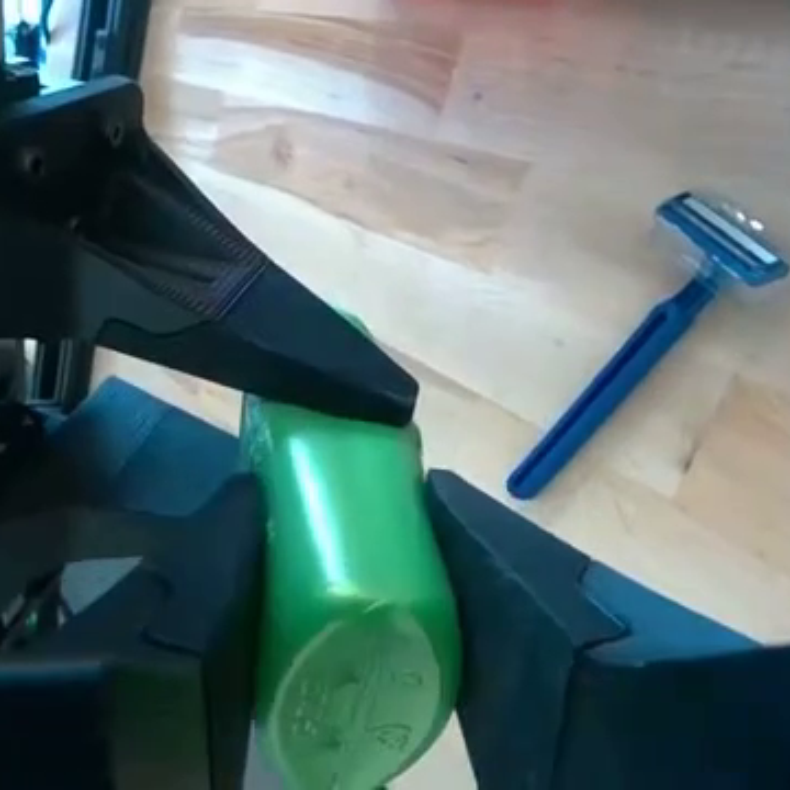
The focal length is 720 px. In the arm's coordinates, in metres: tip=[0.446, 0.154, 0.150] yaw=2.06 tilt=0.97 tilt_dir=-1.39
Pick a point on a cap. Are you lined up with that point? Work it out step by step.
Cap: at (281, 558)
Spot straight below the gripper: (778, 429)
Error right in the image ≈ 0.009 m, ignoring height (the point only appears left of the landing spot because of the viewpoint)
Error up in the image ≈ 0.001 m
Image right, in the arm's axes = (cos(yaw), sin(yaw)) = (cos(2.06), sin(2.06)) = (-0.470, 0.883)
Image up, in the arm's axes = (-sin(yaw), cos(yaw)) = (-0.883, -0.470)
Move = error right · image right + error up · image up = 0.009 · (-0.470, 0.883) + 0.001 · (-0.883, -0.470) = (-0.005, 0.007) m
Target = tip + move = (0.446, 0.154) + (-0.005, 0.007) = (0.441, 0.161) m
Distance to move = √((-0.005)² + 0.007²) = 0.009 m
Lined up (within 0.02 m)? 0.009 < 0.02, so yes
